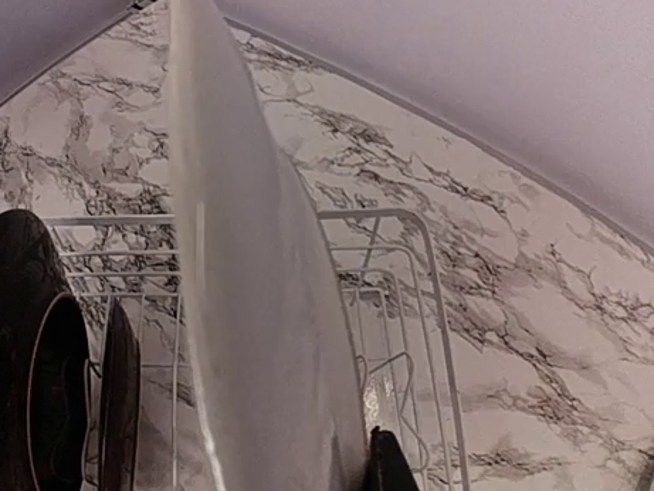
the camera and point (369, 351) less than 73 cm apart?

Yes

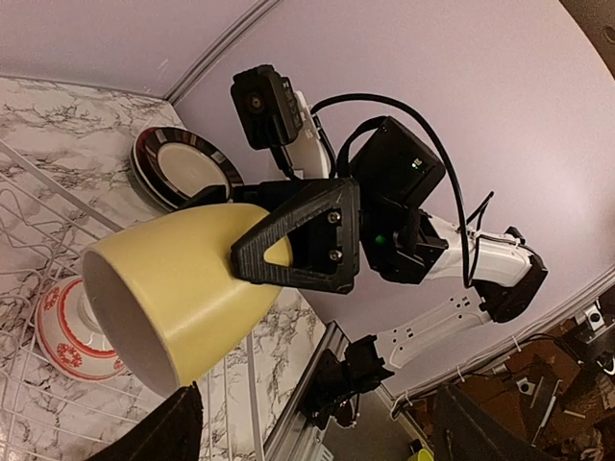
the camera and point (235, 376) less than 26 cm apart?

No

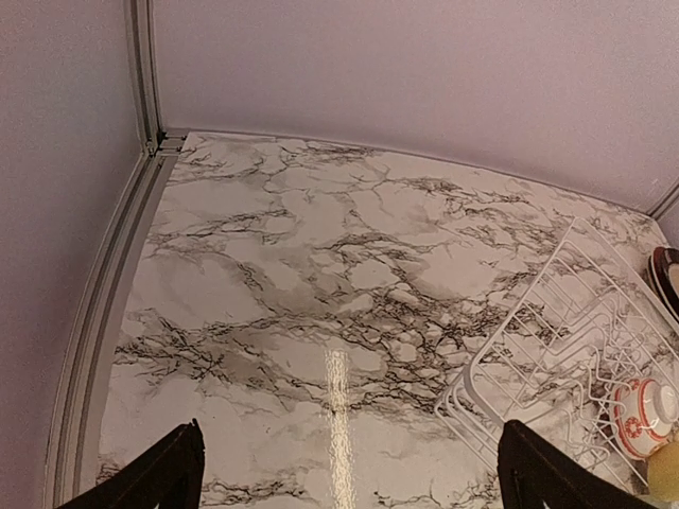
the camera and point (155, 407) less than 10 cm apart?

No

